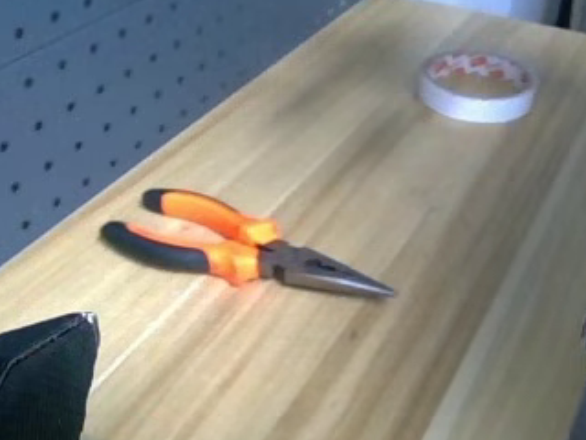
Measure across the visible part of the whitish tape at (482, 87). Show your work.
True size ~ 8.0 cm
Opposite edges: (420, 79), (533, 95)
Size in pixels = sqrt((533 - 420)**2 + (95 - 79)**2) = 114 px
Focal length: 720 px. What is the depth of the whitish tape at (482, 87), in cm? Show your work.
Distance = focal length * true size / size in pixels = 720 * 8.0 / 114 = 50.5 cm
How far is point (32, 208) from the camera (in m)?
0.389
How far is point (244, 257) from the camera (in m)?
0.367
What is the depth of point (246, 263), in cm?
36.7
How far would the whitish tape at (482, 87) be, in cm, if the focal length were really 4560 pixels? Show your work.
Distance = focal length * true size / size in pixels = 4560 * 8.0 / 114 = 320.0 cm
